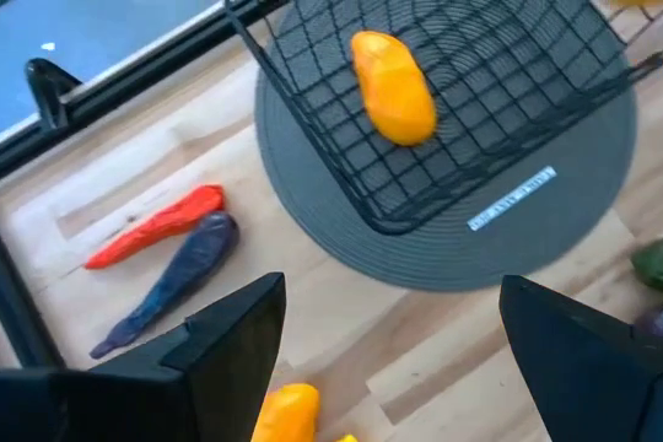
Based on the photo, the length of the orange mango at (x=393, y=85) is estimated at 10.8 centimetres.
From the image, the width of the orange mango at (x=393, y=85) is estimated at 5.6 centimetres.
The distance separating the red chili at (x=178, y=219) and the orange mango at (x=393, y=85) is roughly 22.6 centimetres.
